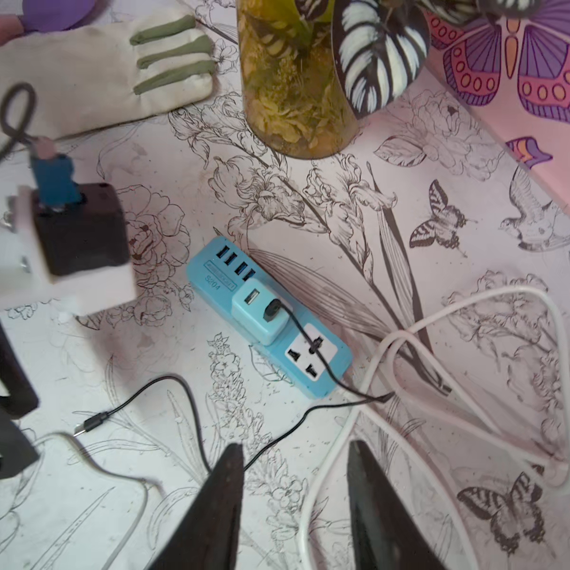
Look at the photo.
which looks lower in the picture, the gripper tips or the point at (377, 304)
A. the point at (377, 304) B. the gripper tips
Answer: B
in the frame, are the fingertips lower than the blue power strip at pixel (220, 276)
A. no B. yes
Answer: B
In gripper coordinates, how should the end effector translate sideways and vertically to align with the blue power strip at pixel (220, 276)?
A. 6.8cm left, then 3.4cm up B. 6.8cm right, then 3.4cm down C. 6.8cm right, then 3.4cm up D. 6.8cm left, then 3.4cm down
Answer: D
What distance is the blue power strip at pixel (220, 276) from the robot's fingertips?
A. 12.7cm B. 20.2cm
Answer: B
